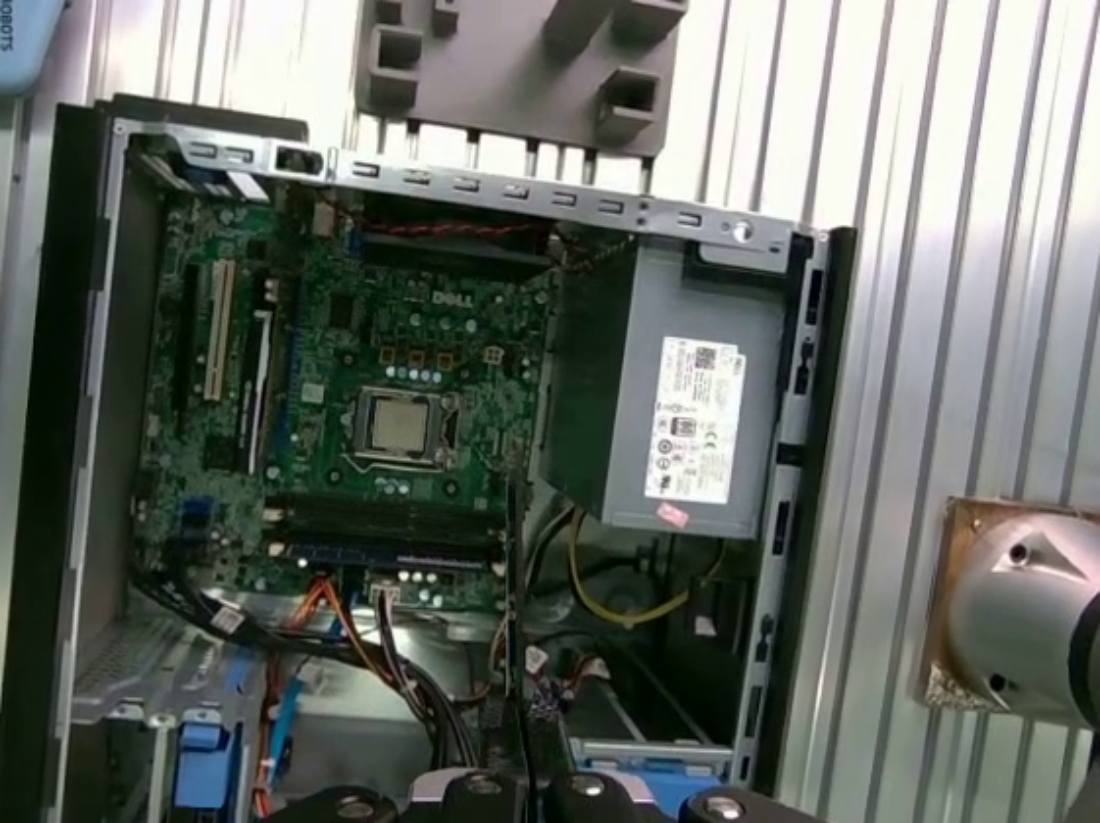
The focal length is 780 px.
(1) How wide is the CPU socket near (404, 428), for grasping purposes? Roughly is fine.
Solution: 2 in
